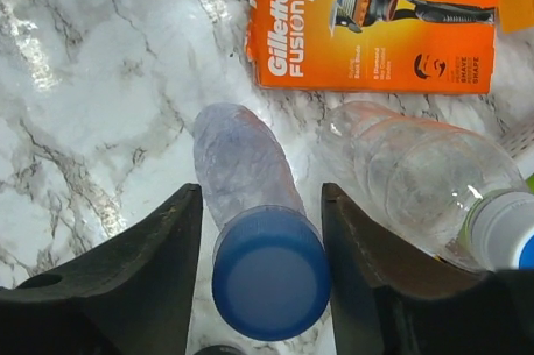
Input: If arms enter from the left and right edges of the photo and the nearer arm always does the grasp, should the right arm take the white-rimmed cap seen at (528, 239)?
Output: yes
Input: Suppose the photo fades out column by column, beginning on the left. Is the orange box seen at (376, 14) gone before the middle of the picture?
Output: no
Input: Is the gripper's horizontal pixel coordinate smaller or larger than the white-rimmed cap seen at (528, 239)'s, when x is measured from the left edge of the camera image?
Output: smaller
